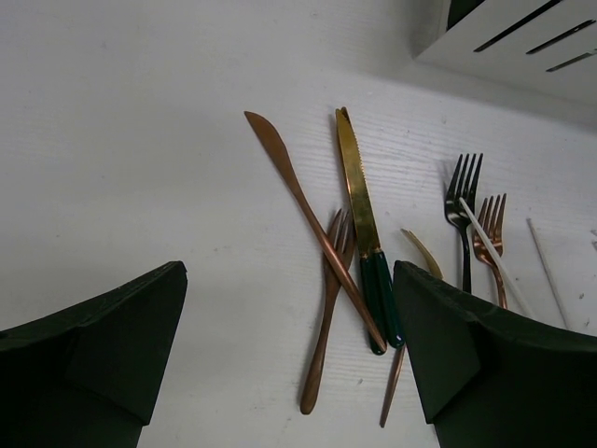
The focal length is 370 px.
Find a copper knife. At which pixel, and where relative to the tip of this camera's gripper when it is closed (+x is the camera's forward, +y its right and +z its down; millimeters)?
[298,201], offset (133, 4, -38)

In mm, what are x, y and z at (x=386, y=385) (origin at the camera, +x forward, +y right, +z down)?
(306, 72, 131)

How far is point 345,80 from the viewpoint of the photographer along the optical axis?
0.937 feet

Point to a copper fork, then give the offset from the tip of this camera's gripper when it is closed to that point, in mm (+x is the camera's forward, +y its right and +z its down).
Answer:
(326,317), offset (138, 26, 53)

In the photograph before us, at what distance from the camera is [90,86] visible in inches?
10.07

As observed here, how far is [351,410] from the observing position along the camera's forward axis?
0.301 m

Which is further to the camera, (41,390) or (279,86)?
(279,86)

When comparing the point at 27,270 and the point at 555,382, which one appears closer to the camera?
the point at 555,382

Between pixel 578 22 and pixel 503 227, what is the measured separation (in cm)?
15.8

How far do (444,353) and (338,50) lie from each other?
25.5 centimetres

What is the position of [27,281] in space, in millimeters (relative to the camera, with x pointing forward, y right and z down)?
(256, -194, 37)

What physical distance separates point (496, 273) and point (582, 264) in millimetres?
93

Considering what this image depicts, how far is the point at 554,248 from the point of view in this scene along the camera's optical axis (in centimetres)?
32.5

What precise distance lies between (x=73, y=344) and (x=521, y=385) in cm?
8.7

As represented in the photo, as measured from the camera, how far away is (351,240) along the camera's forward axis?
0.950ft

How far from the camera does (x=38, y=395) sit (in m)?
0.066

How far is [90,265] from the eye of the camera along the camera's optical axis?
0.262 meters

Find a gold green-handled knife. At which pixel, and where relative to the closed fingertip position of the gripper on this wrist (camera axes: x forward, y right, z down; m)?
(359,201), offset (0.137, 0.052, -0.038)

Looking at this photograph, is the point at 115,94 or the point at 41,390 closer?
the point at 41,390

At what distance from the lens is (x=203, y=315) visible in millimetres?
277
